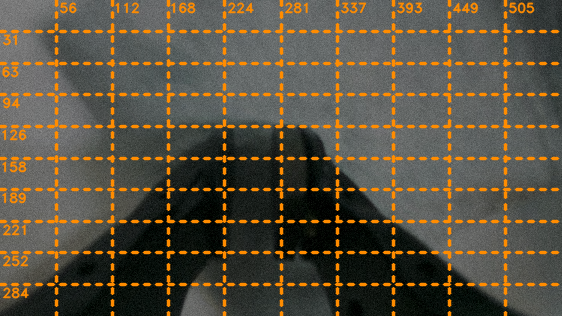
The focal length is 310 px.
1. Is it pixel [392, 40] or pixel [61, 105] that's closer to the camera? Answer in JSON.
{"estimate": "pixel [61, 105]"}
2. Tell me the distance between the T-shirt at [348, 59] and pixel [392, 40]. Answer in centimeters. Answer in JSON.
{"estimate_cm": 2.5}
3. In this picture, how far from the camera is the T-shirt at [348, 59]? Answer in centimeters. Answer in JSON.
{"estimate_cm": 15.0}
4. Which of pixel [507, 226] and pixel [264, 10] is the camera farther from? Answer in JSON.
{"estimate": "pixel [507, 226]"}
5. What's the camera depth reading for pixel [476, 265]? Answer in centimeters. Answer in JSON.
{"estimate_cm": 18.9}
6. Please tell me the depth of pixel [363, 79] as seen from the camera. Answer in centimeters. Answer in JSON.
{"estimate_cm": 15.3}
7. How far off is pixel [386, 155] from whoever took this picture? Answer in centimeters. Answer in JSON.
{"estimate_cm": 16.0}
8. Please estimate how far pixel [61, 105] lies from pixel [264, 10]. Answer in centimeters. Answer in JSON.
{"estimate_cm": 9.6}
